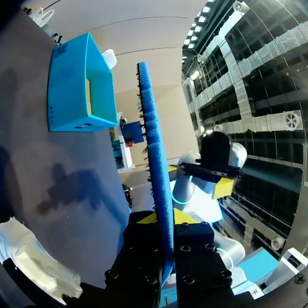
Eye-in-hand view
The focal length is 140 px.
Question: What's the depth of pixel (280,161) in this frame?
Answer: 282 cm

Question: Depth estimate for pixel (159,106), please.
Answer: 246 cm

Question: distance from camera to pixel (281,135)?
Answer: 267 cm

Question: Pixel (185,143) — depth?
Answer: 241 cm

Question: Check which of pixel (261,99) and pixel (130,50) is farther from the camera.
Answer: pixel (261,99)

